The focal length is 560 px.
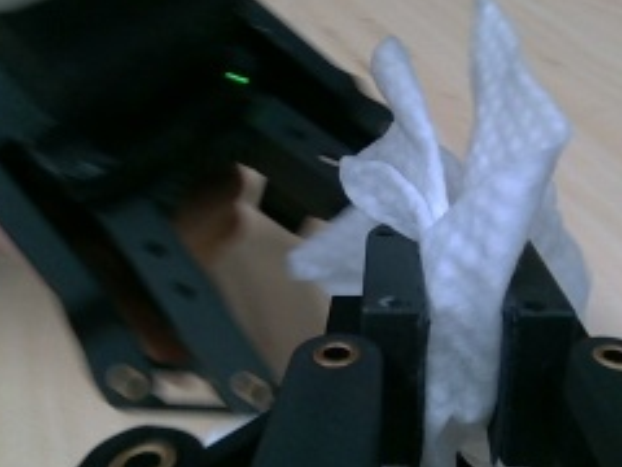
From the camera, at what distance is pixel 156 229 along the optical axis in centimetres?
11.9

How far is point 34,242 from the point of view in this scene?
11.4 centimetres

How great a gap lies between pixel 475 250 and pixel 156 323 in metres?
0.07

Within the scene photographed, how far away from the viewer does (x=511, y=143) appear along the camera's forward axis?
94 millimetres

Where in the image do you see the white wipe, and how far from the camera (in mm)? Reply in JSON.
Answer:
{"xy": [470, 250], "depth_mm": 84}

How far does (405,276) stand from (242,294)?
0.467ft

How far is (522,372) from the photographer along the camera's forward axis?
0.07 metres

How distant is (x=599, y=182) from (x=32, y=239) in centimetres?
19.9

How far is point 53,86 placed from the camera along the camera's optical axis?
10.5 centimetres

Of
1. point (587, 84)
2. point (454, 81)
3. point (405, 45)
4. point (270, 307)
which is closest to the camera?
point (270, 307)

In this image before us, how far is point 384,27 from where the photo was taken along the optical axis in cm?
33.1

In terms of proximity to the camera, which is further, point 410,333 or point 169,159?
point 169,159

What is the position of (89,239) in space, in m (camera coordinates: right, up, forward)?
(-0.046, -0.001, 0.126)

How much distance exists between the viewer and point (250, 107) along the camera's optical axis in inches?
5.28

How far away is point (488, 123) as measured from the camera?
0.10 meters

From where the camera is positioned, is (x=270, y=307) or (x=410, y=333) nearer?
(x=410, y=333)

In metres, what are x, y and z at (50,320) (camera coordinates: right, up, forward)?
(-0.099, -0.033, 0.230)

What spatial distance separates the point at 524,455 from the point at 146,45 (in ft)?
0.32
